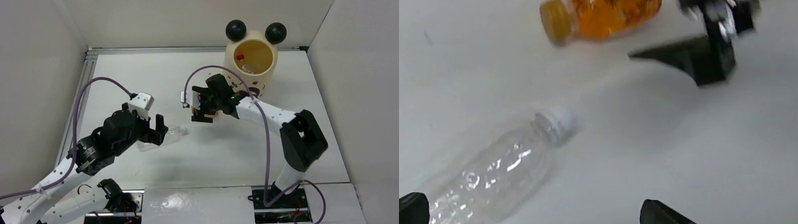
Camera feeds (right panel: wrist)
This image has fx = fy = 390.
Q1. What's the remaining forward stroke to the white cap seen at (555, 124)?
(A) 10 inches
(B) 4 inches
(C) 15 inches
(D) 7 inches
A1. (D) 7 inches

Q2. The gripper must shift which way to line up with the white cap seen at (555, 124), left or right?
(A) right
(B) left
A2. (A) right

